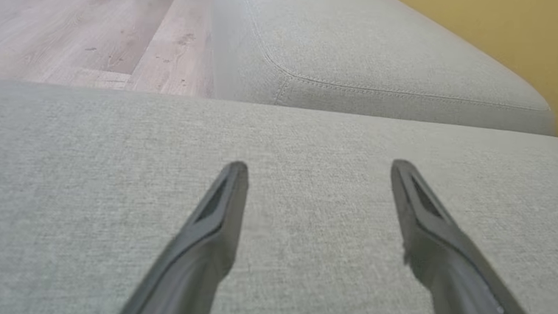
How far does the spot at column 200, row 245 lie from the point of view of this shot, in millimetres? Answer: Maybe 77 millimetres.
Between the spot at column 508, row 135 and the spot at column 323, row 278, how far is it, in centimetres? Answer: ~31.4 centimetres
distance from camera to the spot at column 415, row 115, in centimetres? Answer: 49.7 centimetres.
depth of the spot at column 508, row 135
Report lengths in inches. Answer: Maybe 14.0 inches.
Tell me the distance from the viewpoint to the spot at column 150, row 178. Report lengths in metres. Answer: About 0.185 metres from the camera.
